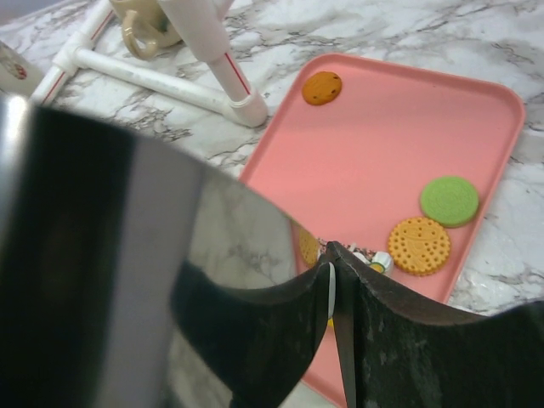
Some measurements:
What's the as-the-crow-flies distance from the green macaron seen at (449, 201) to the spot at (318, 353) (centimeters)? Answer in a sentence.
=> My estimate is 16.8 cm.
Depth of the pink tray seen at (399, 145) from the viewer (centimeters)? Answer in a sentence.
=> That's 31.7 cm.
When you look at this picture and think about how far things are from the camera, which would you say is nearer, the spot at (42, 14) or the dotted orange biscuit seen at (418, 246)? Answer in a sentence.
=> It's the dotted orange biscuit seen at (418, 246).
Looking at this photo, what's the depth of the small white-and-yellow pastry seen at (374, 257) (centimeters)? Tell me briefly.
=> Close to 25.7 cm.
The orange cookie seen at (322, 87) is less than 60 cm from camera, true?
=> Yep
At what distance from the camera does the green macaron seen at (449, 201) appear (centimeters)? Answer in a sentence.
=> That's 27.8 cm.
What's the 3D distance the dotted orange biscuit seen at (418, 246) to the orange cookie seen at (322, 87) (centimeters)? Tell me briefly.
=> Best guess: 19.6 cm.
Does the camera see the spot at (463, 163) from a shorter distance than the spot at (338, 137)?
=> Yep
